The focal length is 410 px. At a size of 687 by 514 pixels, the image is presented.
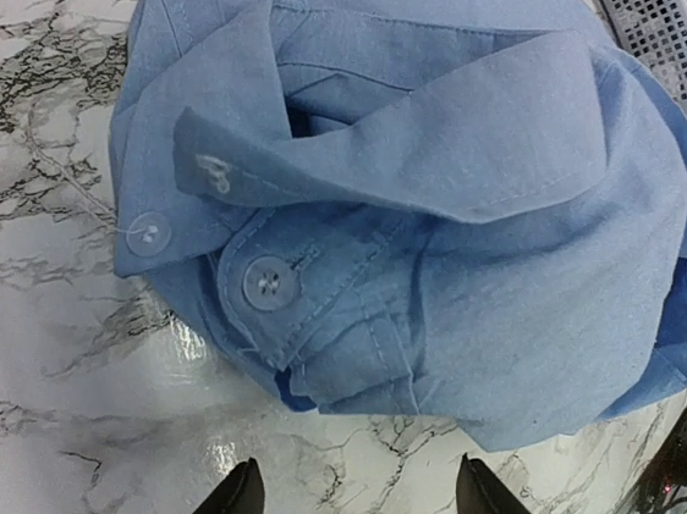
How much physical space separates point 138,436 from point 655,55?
1.769 ft

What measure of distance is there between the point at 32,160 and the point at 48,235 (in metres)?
0.029

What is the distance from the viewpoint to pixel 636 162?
106 mm

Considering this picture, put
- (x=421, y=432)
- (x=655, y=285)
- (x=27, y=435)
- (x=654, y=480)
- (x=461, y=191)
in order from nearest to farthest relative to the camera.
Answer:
(x=461, y=191), (x=27, y=435), (x=655, y=285), (x=421, y=432), (x=654, y=480)

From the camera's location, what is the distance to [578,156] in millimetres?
94

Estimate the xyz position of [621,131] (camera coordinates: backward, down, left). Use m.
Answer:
(-0.106, -0.040, -0.087)

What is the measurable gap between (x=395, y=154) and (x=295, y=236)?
2.8cm

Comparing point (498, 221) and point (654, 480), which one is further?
point (654, 480)

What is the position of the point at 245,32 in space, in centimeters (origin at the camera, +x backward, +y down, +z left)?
(-10.6, -6.5, 2.9)

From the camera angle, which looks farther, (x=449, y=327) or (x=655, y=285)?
(x=655, y=285)

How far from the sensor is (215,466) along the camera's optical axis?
14.1 cm

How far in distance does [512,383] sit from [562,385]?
0.039 meters

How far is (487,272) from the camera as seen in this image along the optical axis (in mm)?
91

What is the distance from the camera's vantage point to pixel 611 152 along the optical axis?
0.334ft

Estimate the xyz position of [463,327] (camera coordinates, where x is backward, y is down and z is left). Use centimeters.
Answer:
(-8.8, 1.6, -2.7)

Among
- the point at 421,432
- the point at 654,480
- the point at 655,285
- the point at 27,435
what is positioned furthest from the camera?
the point at 654,480

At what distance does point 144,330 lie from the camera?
0.134m

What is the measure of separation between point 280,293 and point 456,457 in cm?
16.6

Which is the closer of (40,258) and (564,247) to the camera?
(564,247)

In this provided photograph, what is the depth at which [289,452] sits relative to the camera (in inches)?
6.12

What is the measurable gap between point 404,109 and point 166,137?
0.060m

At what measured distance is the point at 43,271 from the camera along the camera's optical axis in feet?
0.388

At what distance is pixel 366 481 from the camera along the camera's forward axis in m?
0.171
